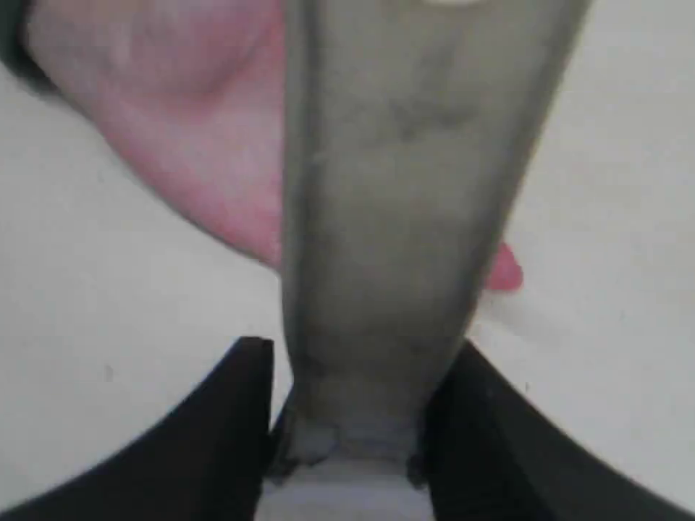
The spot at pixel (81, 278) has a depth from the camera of 28 cm.
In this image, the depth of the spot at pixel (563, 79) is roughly 29 cm.
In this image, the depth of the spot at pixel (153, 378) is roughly 27 cm.
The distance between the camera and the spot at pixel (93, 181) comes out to 30 cm.
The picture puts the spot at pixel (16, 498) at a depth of 26 cm.
